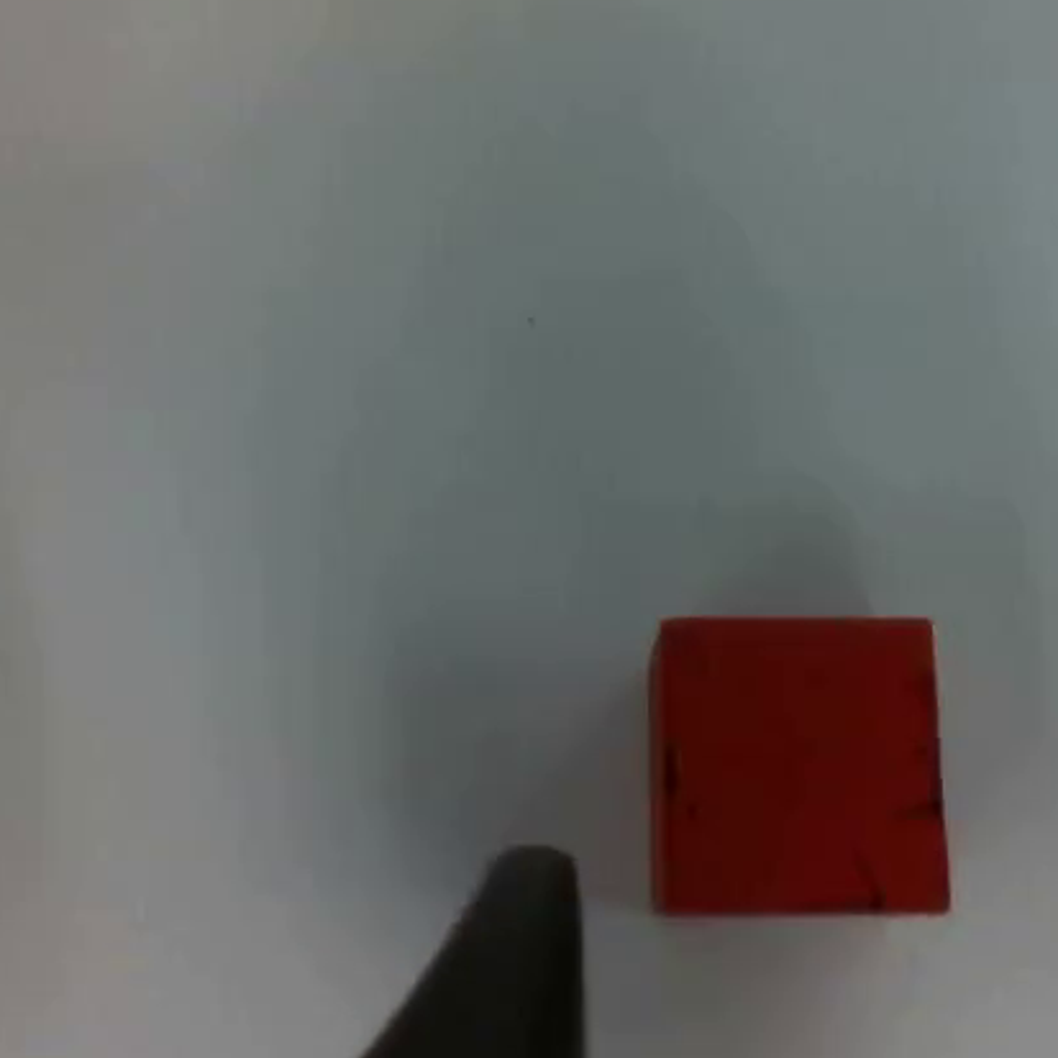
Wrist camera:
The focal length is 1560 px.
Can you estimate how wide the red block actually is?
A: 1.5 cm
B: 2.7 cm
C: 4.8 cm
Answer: C: 4.8 cm
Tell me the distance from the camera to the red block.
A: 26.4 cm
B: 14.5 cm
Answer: A: 26.4 cm
